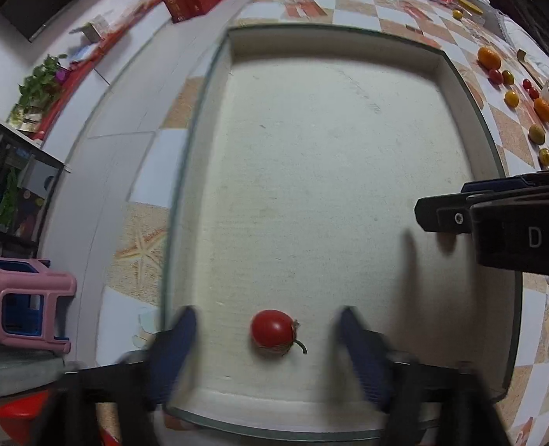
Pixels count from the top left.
Question: depth from camera for point (308, 275)
Measure in meters.
Answer: roughly 0.130m

Question: Does point (264, 140) sit beyond the 0.4m mark from the camera? Reply YES or NO.
Answer: NO

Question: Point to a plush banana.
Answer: This photo doesn't show any plush banana.

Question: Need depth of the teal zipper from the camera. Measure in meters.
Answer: I don't see a teal zipper.

Question: Can you see the stemmed red cherry tomato? Reply YES or NO.
Answer: YES

